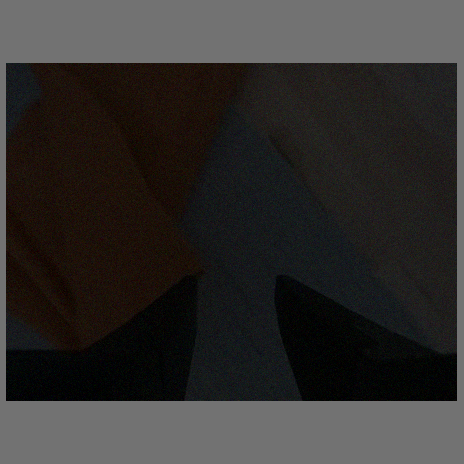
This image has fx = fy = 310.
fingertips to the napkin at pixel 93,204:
3.8 inches.
